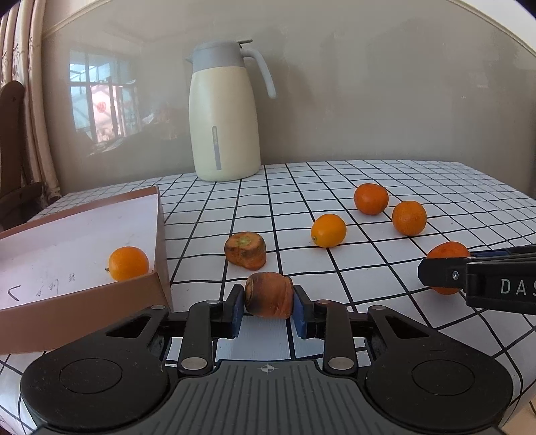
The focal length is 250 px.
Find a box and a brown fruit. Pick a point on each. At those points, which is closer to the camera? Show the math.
Box: pixel (71, 301), depth ~ 11.5 cm
Brown fruit: pixel (268, 295), depth ~ 13.6 cm
Depths: 11.5 < 13.6
Answer: box
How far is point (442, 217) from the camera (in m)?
0.27
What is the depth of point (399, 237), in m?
0.24
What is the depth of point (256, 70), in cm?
47.6
